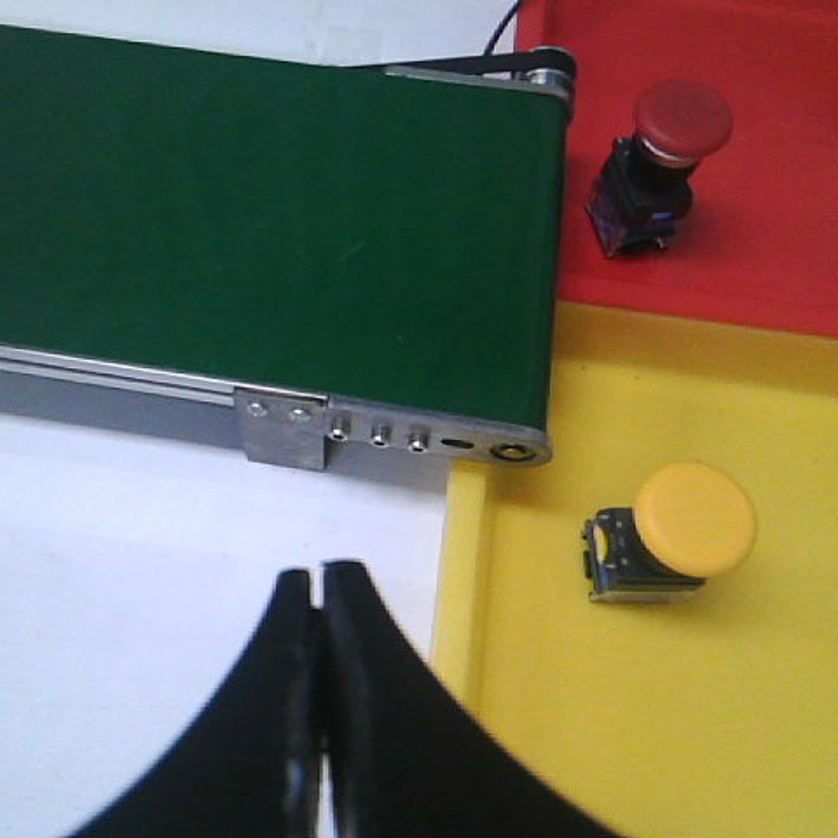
Q1. In the image, to point at the yellow tray near column 716, row 714, up or down for the end effector?
[A] down
[B] up
A1. A

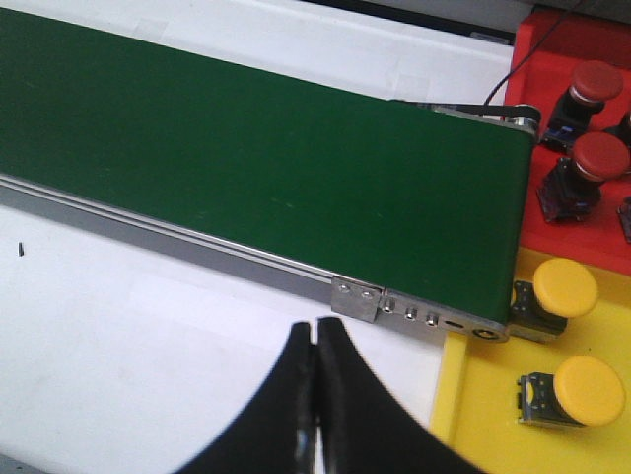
Q2. In the image, to point at the yellow tray near column 476, row 414, up or down for the end effector?
[A] up
[B] down
A2. B

